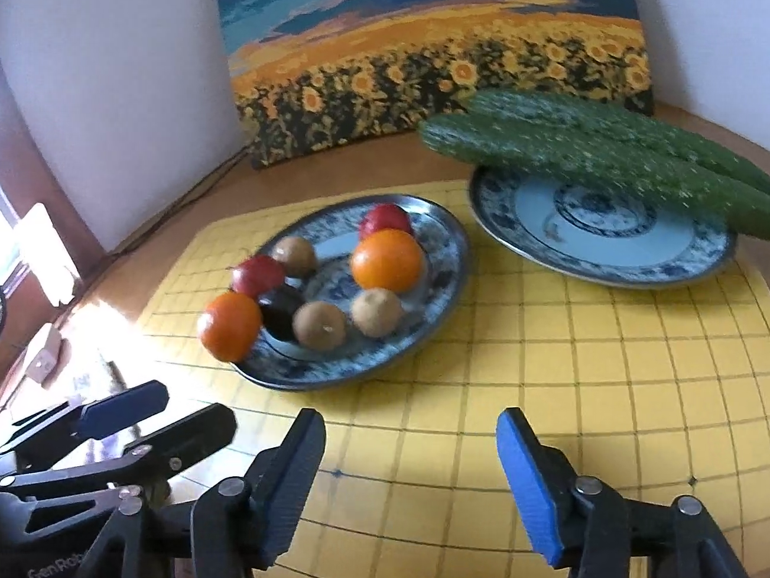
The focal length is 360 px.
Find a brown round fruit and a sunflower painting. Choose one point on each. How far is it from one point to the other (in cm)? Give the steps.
Brown round fruit: at (318, 322), depth ≈ 15.8 cm
Sunflower painting: at (354, 31), depth ≈ 30.0 cm
Gap in the image plane ≈ 31.6 cm
Depth gap = 30.0 - 15.8 = 14.2 cm
Distance = √(gap in the image plane² + depth gap²) = √(31.6² + 14.2²) = 34.6 cm
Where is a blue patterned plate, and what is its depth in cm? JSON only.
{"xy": [279, 365], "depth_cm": 17.1}
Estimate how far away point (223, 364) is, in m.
0.191
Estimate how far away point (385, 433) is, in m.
0.144
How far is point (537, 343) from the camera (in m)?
0.155
